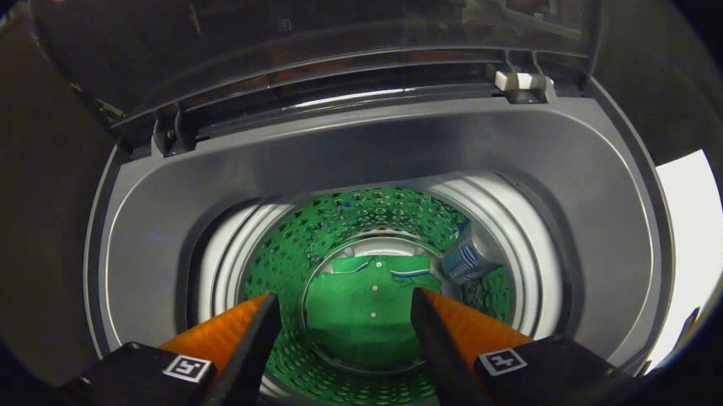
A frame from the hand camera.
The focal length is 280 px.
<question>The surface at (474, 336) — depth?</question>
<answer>around 9.6 centimetres</answer>
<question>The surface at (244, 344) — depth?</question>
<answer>around 9.3 centimetres</answer>
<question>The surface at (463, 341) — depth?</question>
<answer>around 9.4 centimetres</answer>
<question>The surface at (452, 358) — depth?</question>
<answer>around 8.3 centimetres</answer>
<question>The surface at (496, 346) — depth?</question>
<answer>around 8.5 centimetres</answer>
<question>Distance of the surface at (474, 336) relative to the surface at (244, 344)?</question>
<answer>around 9.5 centimetres</answer>
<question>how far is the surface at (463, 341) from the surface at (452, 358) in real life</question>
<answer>around 1.3 centimetres</answer>
